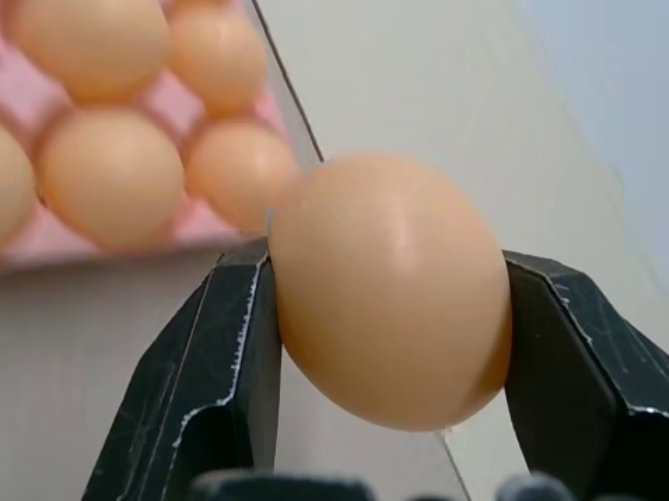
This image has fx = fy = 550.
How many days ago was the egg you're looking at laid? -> Can't tell from a photo.
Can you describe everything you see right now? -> A light brown egg is between two black gripper fingers in the middle of my view. At the upper left, more brown eggs sit in a pink tray, a little out of focus. The surfaces behind them are pale, with a thin dark line running across them.
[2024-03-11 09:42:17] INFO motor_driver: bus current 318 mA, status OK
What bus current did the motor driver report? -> The motor driver reported a bus current of 318 mA.
Depth to the egg at column 391, row 288, please. Answer in cm. -> 8.0 centimetres
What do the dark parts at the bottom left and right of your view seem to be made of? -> They look like black plastic, with rough, pale edges in places.
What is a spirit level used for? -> A spirit level is used to check whether a surface is perfectly horizontal or vertical.
